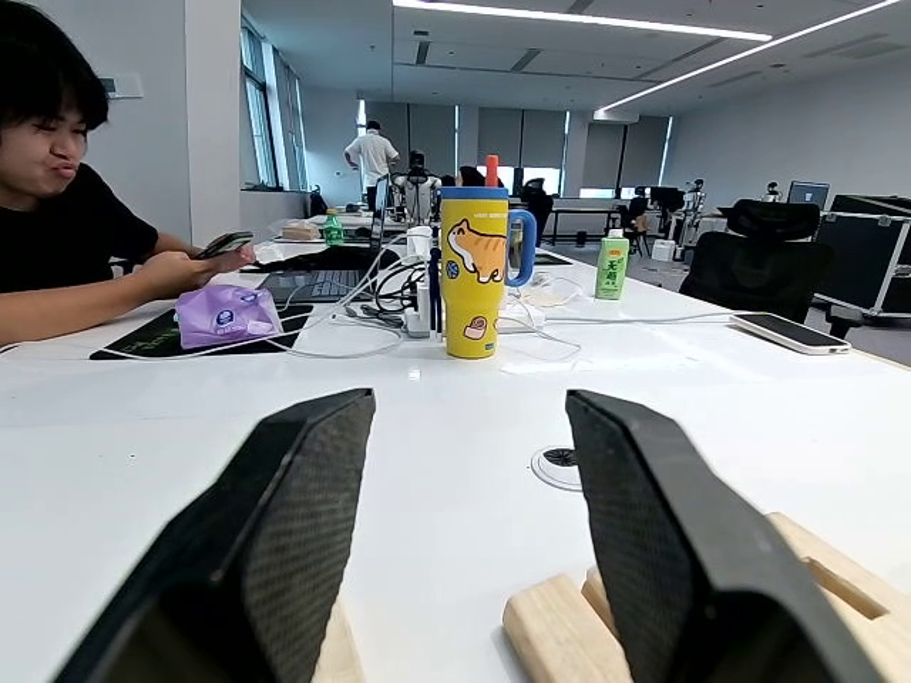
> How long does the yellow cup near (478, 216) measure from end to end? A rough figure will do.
8 in.
